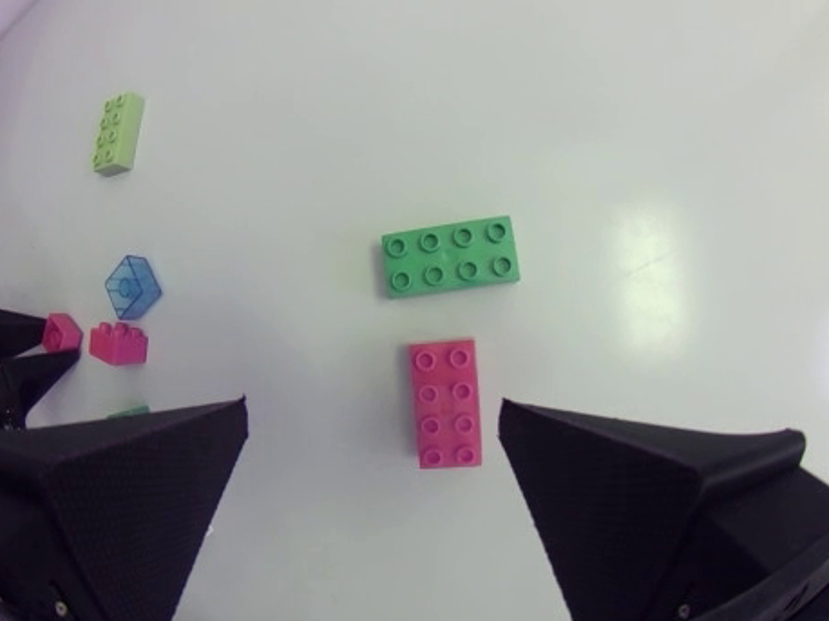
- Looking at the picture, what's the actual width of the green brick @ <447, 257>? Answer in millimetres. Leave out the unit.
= 31
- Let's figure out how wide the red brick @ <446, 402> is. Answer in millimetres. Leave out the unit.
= 31
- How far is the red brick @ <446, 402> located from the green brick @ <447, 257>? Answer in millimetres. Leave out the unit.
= 68
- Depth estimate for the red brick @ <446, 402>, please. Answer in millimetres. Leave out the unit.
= 189
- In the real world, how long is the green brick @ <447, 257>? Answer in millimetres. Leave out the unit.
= 63
